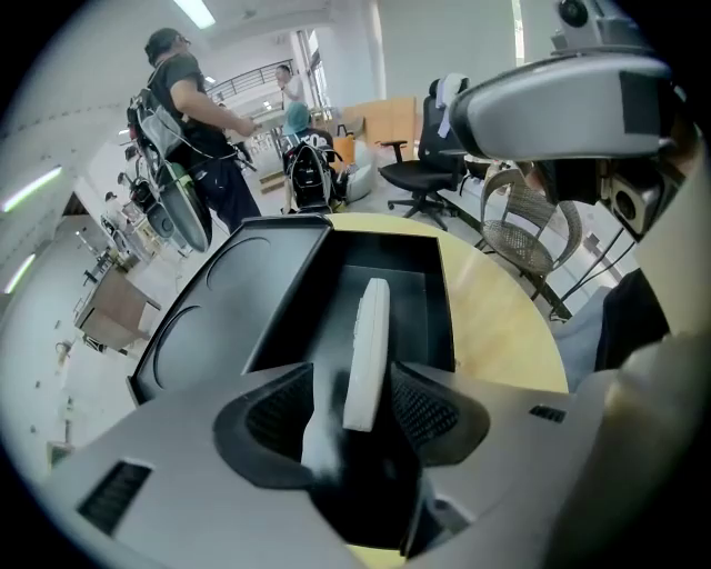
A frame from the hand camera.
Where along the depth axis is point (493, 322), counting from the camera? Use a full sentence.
The range from the camera to point (493, 322) is 15.6 cm.

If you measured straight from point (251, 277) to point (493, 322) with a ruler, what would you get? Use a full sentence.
As the crow flies, point (251, 277) to point (493, 322) is 26.7 cm.

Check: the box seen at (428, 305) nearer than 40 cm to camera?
yes

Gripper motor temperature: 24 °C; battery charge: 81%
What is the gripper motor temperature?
The gripper motor temperature is 24 °C.

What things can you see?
People, backpacks, chairs, a black container, a white object, a gripper

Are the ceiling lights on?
Yes, they are lit.

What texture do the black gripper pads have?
They have a textured, grid-like surface.

